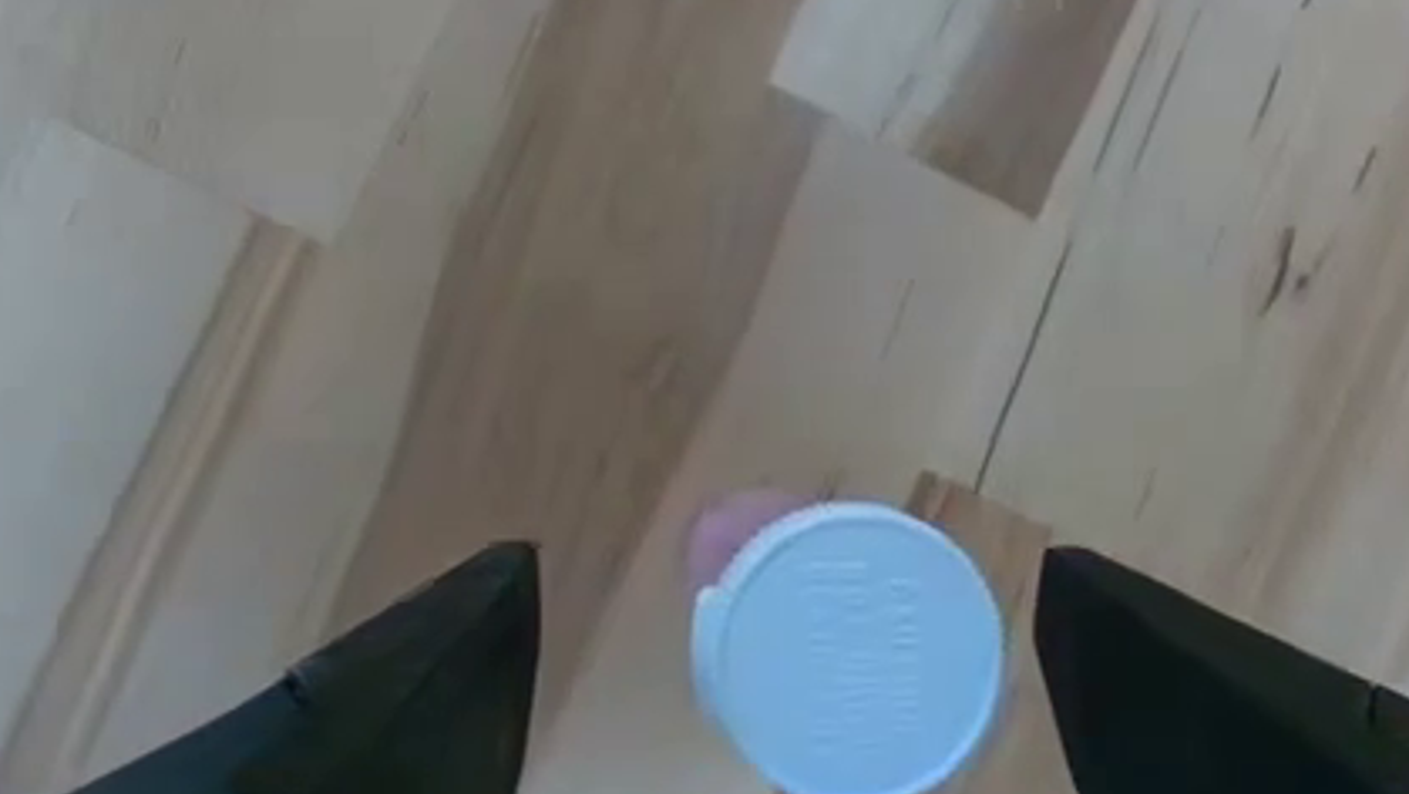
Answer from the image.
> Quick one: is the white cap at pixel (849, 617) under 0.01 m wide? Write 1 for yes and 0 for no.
0
